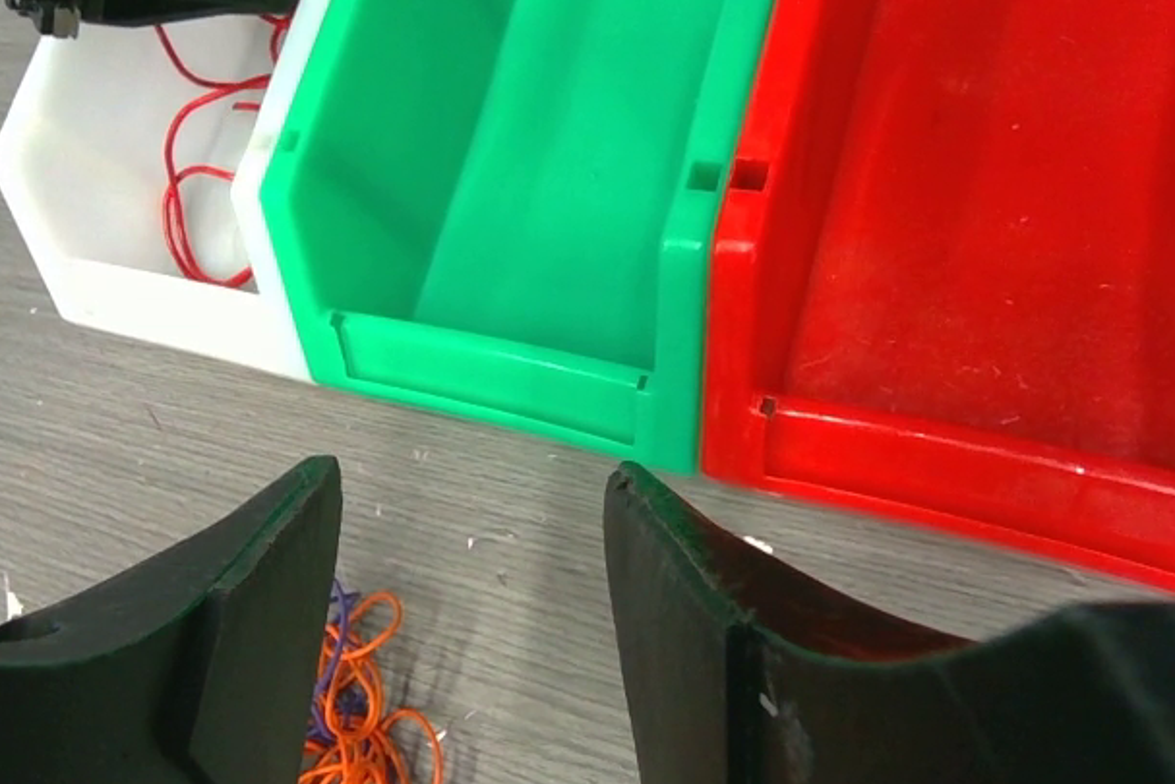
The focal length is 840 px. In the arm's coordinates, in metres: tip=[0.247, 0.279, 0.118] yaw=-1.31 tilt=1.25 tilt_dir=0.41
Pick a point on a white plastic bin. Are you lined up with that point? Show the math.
White plastic bin: pixel (103, 95)
Where the gripper would land if lowered straight down: (620, 552)
Gap right in the image ≈ -0.163 m
Gap up in the image ≈ 0.165 m
Image right, in the arm's axes = (cos(yaw), sin(yaw)) = (cos(-1.31), sin(-1.31)) = (0.258, -0.966)
Image up, in the arm's axes = (-sin(yaw), cos(yaw)) = (0.966, 0.258)
Move = gap right × image right + gap up × image up = -0.163 × (0.258, -0.966) + 0.165 × (0.966, 0.258) = (0.117, 0.200) m
Target = tip + move = (0.247, 0.279) + (0.117, 0.200) = (0.364, 0.479) m
Length of the move = √(0.117² + 0.200²) = 0.232 m
Lined up (within 0.02 m)? 0.232 ≥ 0.02, so no
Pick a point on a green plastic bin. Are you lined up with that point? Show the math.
Green plastic bin: pixel (490, 188)
Where the gripper would land if lowered straight down: (620, 552)
Gap right in the image ≈ -0.036 m
Gap up in the image ≈ 0.125 m
Image right, in the arm's axes = (cos(yaw), sin(yaw)) = (cos(-1.31), sin(-1.31)) = (0.258, -0.966)
Image up, in the arm's axes = (-sin(yaw), cos(yaw)) = (0.966, 0.258)
Move = gap right × image right + gap up × image up = -0.036 × (0.258, -0.966) + 0.125 × (0.966, 0.258) = (0.111, 0.067) m
Target = tip + move = (0.247, 0.279) + (0.111, 0.067) = (0.358, 0.346) m
Length of the move = √(0.111² + 0.067²) = 0.130 m
Lined up (within 0.02 m)? 0.130 ≥ 0.02, so no
